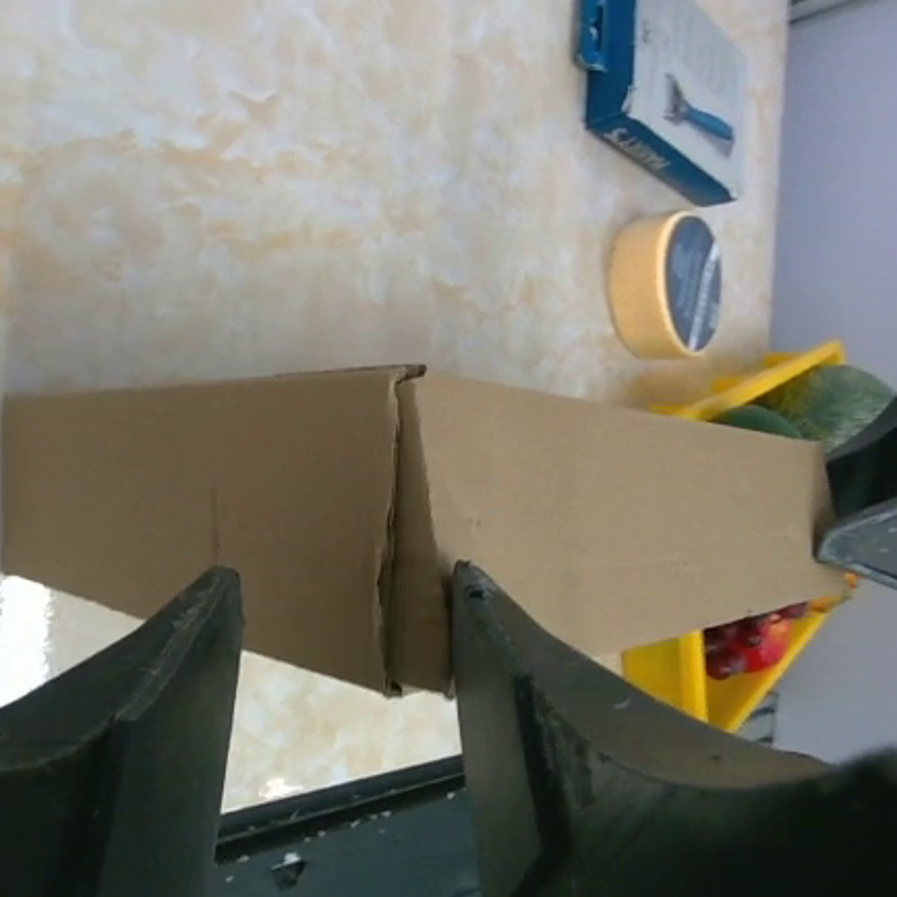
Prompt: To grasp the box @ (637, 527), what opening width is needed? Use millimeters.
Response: 57 mm

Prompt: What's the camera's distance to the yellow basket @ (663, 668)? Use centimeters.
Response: 56.9 cm

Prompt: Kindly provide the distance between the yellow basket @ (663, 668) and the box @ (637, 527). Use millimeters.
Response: 415 mm

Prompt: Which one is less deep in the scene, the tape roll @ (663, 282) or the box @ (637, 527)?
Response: The box

